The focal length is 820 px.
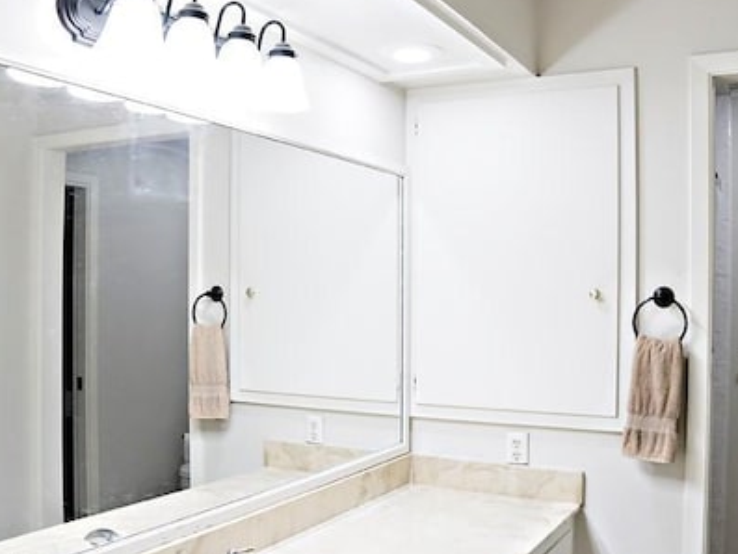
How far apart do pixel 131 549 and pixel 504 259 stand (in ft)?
4.85

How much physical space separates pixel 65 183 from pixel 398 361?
145 centimetres

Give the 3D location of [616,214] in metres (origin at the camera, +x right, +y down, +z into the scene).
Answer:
(0.74, -0.19, 2.47)

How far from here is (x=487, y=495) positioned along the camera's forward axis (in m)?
2.60

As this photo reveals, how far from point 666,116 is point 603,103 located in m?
0.19

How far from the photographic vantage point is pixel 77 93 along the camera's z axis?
1.51 metres

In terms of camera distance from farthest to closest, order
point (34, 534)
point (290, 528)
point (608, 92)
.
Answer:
point (608, 92) → point (290, 528) → point (34, 534)

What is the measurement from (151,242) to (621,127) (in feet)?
4.78

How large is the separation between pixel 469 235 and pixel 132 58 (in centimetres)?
137

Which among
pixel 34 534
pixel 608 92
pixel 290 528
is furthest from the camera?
pixel 608 92

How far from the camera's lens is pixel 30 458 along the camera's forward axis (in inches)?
57.5

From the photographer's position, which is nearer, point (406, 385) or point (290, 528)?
point (290, 528)

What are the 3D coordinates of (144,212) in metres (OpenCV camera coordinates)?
(-0.48, -0.14, 1.75)

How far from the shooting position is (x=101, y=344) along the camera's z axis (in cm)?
163

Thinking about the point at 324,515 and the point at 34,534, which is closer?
the point at 34,534

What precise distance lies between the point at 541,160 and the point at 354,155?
1.93 feet

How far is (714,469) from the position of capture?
404 centimetres

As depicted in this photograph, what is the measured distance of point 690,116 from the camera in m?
2.39

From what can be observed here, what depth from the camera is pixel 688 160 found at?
7.85 feet

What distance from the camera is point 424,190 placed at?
273 cm

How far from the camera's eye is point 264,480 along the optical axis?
2.08 meters

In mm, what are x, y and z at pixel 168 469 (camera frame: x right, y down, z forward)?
(-439, 420, 1789)

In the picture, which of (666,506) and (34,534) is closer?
(34,534)
